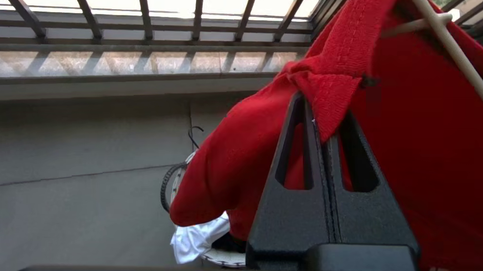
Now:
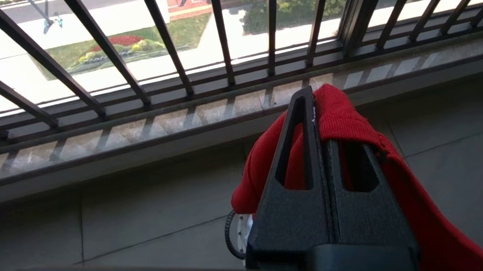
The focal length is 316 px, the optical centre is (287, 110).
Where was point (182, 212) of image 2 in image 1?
[112, 155]
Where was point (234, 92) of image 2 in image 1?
[196, 47]
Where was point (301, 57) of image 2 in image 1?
[272, 29]
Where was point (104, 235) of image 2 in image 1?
[17, 164]
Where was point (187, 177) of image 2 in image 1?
[124, 121]
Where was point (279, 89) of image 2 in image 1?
[242, 55]
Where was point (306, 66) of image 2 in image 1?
[274, 40]
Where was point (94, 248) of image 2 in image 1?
[2, 175]
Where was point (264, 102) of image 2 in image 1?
[224, 65]
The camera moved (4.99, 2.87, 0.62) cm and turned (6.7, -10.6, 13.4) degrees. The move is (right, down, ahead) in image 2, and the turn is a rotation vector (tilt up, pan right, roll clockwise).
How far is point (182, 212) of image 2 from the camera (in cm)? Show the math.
In image 1: (112, 155)
Lens distortion: small
With the camera's turn undone = (112, 155) rotated by (-6.7, 10.6, -13.4) degrees = (196, 220)
Shift in x = 196 - 182 = 14 px
Pixels from centre = 196 - 287 = -91 px
Depth = (focal length * move right - pixels from centre * move ahead) / shift = (316 * 4.99 - (-91) * 0.62) / 14 = (1576.84 - (-56.42)) / 14 = 1633.26 / 14 = 116.7 cm
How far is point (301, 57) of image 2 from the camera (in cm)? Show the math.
In image 1: (272, 29)
Lens distortion: small
With the camera's turn undone = (272, 29) rotated by (-6.7, 10.6, -13.4) degrees = (316, 66)
Shift in x = 316 - 301 = 15 px
Pixels from centre = 316 - 287 = 29 px
Depth = (focal length * move right - pixels from centre * move ahead) / shift = (316 * 4.99 - 29 * 0.62) / 15 = (1576.84 - 17.98) / 15 = 1558.86 / 15 = 103.9 cm
